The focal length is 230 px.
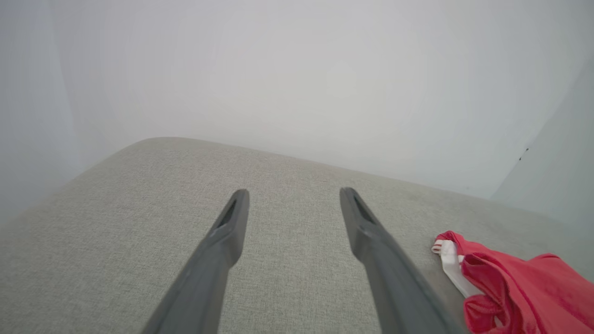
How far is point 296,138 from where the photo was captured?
0.651 metres

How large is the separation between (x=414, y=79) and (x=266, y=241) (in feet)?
1.810

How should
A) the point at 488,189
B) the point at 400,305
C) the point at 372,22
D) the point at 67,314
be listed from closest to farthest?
the point at 400,305 < the point at 67,314 < the point at 372,22 < the point at 488,189

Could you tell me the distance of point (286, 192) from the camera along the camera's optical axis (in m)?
0.355

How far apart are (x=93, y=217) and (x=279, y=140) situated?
0.458 m

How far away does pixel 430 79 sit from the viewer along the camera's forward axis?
0.579 meters

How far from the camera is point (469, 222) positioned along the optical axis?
38.1 cm

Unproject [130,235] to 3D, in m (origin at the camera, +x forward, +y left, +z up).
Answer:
(0.239, 0.178, -0.083)

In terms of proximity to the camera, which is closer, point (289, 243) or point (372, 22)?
point (289, 243)

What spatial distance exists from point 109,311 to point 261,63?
1.751 ft

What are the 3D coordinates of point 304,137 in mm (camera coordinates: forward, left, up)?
(650, -22, 63)

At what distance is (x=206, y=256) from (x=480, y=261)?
0.286 metres

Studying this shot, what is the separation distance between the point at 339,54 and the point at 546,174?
2.374 feet

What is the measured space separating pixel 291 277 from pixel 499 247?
331 mm

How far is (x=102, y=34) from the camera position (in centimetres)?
53.9

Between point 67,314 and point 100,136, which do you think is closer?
point 67,314

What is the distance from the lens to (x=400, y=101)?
1.989 feet

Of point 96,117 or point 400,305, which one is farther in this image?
point 96,117

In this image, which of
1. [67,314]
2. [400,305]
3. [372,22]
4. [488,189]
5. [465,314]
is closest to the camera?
[400,305]

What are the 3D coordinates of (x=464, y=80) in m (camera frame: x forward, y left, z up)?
(0.582, -0.440, 0.204)

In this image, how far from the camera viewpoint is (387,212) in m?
0.357

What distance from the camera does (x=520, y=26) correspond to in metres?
0.510

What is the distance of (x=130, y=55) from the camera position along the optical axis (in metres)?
0.560
